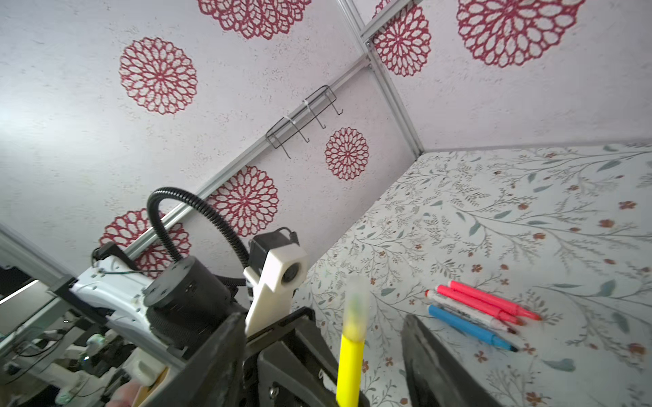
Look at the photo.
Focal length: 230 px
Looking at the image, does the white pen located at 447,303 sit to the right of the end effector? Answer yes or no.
yes
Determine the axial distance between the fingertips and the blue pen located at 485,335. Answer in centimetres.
around 13.1 centimetres
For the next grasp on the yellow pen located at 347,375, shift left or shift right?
right
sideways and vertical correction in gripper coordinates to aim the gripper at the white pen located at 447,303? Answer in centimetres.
right 20.3 centimetres, then down 22.1 centimetres
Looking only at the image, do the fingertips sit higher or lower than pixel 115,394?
higher
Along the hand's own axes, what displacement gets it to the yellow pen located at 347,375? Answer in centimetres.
right 1.7 centimetres, then down 7.3 centimetres, then forward 2.0 centimetres
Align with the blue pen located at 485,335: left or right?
right
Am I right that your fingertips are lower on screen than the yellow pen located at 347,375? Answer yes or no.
no
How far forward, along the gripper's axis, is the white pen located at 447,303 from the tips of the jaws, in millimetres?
around 193 millimetres
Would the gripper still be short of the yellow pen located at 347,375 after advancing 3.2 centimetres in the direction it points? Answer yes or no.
no
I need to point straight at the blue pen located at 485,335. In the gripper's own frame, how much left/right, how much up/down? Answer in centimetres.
right 22.1 centimetres, then down 20.6 centimetres
